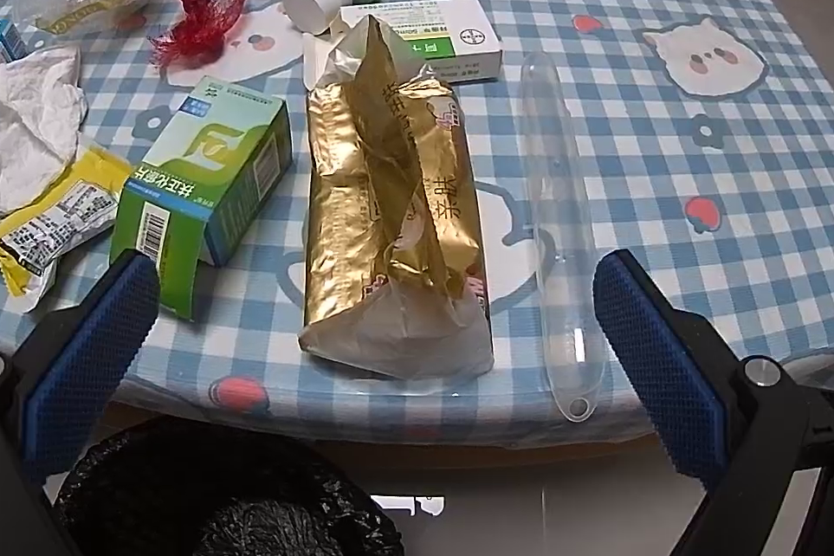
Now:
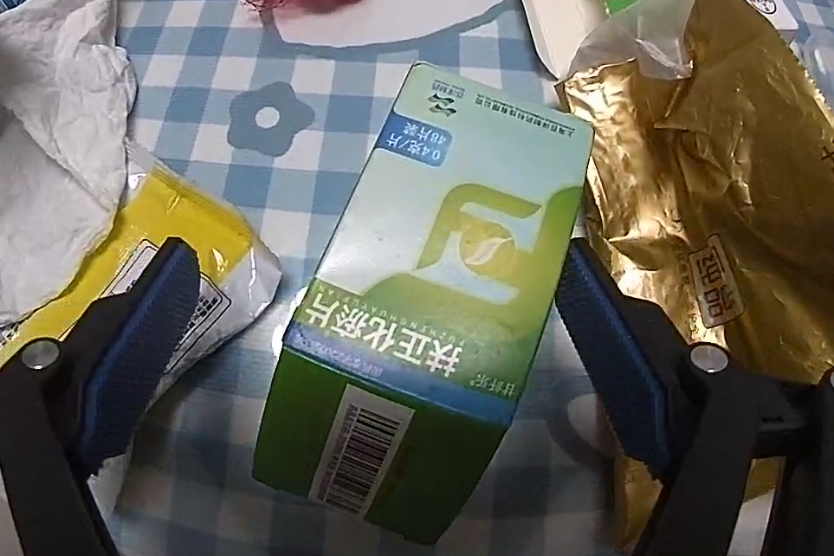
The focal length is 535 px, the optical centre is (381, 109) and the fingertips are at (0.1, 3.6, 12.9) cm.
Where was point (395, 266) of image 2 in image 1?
[174, 155]
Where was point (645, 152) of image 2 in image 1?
[350, 128]
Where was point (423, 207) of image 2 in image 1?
[191, 133]
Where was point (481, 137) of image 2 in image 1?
[224, 105]
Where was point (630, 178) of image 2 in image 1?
[336, 141]
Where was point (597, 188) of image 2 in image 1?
[316, 145]
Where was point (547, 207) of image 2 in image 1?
[247, 133]
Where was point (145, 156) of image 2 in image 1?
[88, 140]
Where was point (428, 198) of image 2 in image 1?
[194, 130]
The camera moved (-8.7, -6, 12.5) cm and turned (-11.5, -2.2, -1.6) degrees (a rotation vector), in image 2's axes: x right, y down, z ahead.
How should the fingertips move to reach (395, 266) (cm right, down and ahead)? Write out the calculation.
Same point in image 1: (174, 155)
Lens distortion: small
With the camera's turn undone = (174, 155) rotated by (11.5, 2.2, 1.6) degrees = (197, 42)
Parallax in y = 42 - 266 = -224 px
Pixels from centre = 42 - 109 = -67 px
Depth = (focal length * move down - pixels from centre * move ahead) / parallax = (535 * (-6) - (-67) * 12.5) / (-224) = (-3210 - (-837.5)) / (-224) = -2372.5 / (-224) = 10.6 cm
Right of the camera = (x - centre x) * depth / focal length = (395 - 381) * 10.6 / 535 = 0.3 cm
Down from the camera = (y - centre y) * depth / focal length = (266 - 109) * 10.6 / 535 = 3.1 cm
From the fingertips = (right, down, depth) - fingertips = (0.3, 3.1, 10.6) - (0.1, 3.6, 12.9) = (0.2, -0.5, -2.3) cm
Between the fingers? maybe
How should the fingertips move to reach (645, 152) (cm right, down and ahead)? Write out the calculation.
Same point in image 1: (350, 128)
Lens distortion: too large to triangulate
Depth by eye ~ 15.2 cm
Right of the camera ~ 8.2 cm
Down from the camera ~ 1.4 cm
From the fingertips = (right, down, depth) - fingertips = (8.2, 1.4, 15.2) - (0.1, 3.6, 12.9) = (8.1, -2.2, 2.3) cm
Between the fingers? no
